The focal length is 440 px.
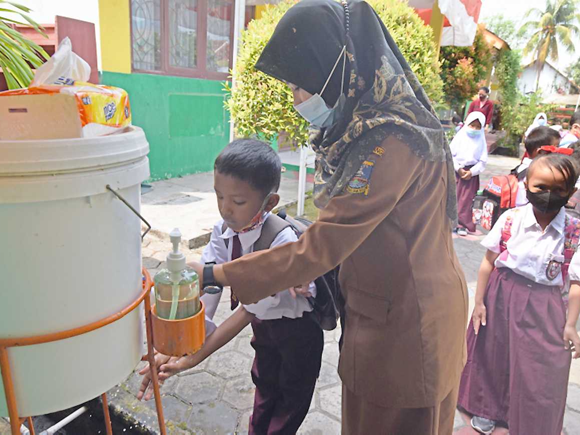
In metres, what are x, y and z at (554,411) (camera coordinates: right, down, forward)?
(1.25, 0.92, 2.09)

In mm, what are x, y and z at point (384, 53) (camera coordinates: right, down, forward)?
(262, -455, 1223)

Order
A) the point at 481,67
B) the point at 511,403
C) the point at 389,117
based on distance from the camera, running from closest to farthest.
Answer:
the point at 389,117 → the point at 511,403 → the point at 481,67

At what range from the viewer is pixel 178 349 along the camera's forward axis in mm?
1166

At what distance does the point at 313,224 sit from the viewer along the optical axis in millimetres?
1213

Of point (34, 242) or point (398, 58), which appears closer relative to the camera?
point (34, 242)

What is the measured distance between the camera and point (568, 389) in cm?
274

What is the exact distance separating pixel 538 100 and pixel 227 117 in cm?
1693

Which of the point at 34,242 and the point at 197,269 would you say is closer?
the point at 34,242

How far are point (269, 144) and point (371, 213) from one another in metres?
0.70

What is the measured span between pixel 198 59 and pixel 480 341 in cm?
593

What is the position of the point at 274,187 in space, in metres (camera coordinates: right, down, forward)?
(-0.05, -0.11, 1.58)

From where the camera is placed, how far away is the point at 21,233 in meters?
0.92

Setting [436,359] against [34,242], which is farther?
[436,359]

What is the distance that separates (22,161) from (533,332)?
2179mm

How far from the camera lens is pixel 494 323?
2.26 m

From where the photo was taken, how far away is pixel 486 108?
10268 millimetres

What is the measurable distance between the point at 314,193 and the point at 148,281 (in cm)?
59

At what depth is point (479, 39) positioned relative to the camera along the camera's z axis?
976cm

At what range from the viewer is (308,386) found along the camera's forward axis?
69.9 inches

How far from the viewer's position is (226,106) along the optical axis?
4861 mm

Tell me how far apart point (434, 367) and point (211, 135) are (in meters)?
6.46

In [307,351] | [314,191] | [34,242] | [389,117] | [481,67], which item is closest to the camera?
[34,242]
